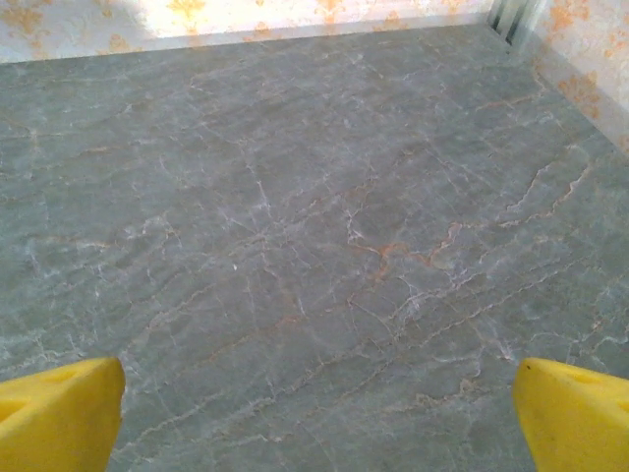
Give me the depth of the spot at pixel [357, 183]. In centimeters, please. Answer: 25.9 centimetres
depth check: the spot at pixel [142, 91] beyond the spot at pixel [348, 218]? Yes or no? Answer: Yes
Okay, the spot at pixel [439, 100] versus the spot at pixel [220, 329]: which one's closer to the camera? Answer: The spot at pixel [220, 329]
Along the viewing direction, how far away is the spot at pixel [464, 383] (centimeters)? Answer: 18.2 centimetres
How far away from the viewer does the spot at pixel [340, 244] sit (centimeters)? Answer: 22.8 centimetres
